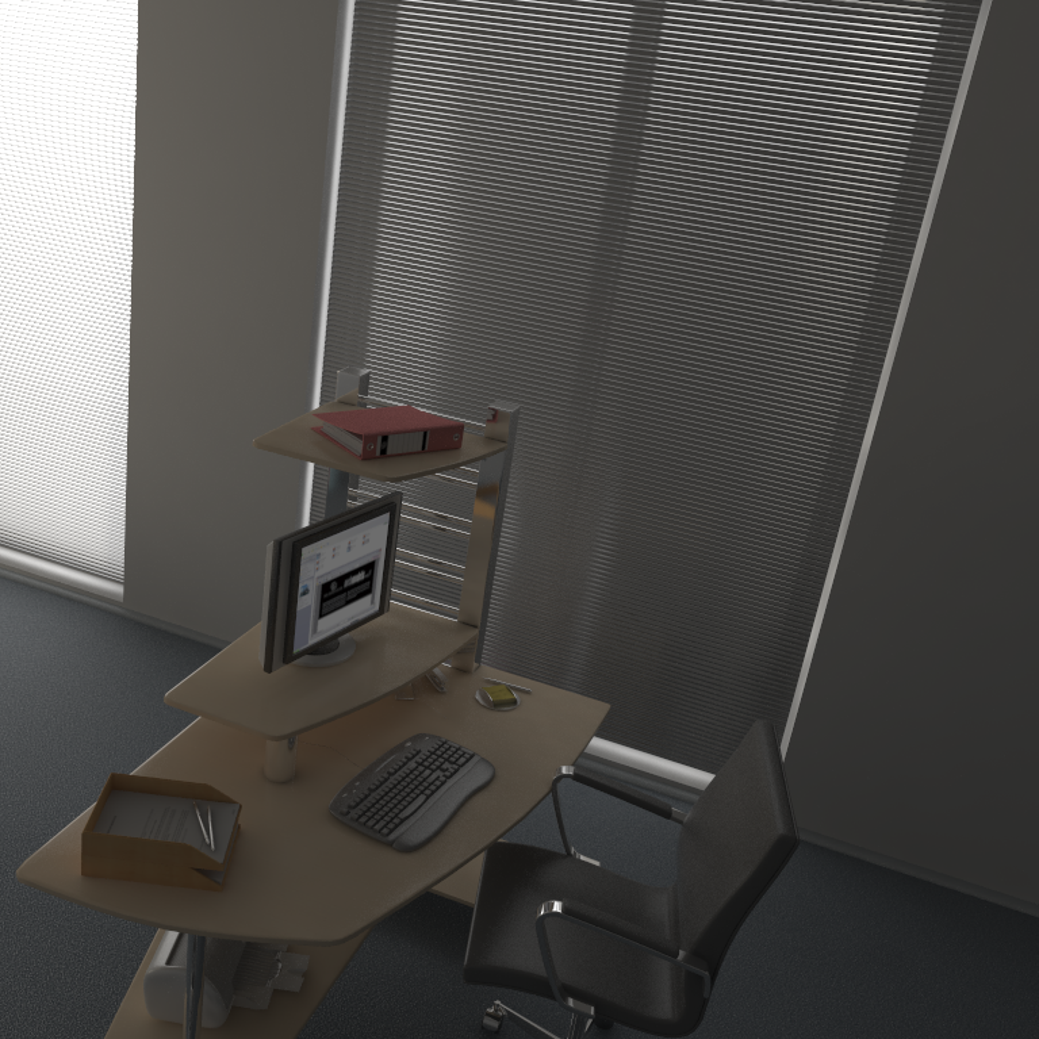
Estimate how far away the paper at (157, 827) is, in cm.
268.8
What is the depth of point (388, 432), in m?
3.204
